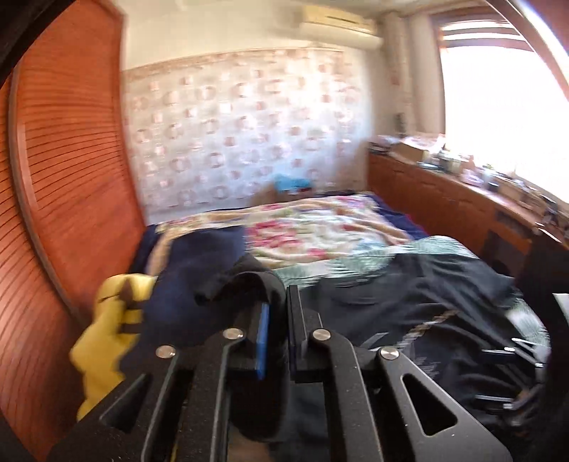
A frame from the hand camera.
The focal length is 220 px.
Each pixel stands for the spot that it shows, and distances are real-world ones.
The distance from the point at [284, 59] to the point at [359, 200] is 1.4 metres.
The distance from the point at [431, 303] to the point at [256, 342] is 0.4 metres.
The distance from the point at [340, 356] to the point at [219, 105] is 2.0 metres.
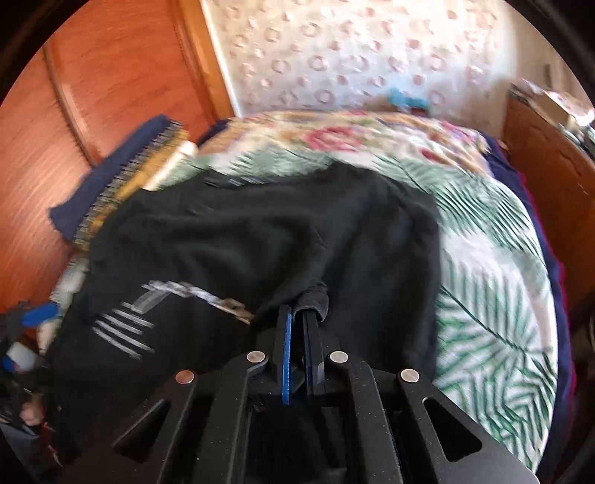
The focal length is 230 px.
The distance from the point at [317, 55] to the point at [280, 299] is 1.9 metres.
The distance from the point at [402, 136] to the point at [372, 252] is 0.9 metres.
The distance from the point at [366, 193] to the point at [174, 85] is 1.1 metres.
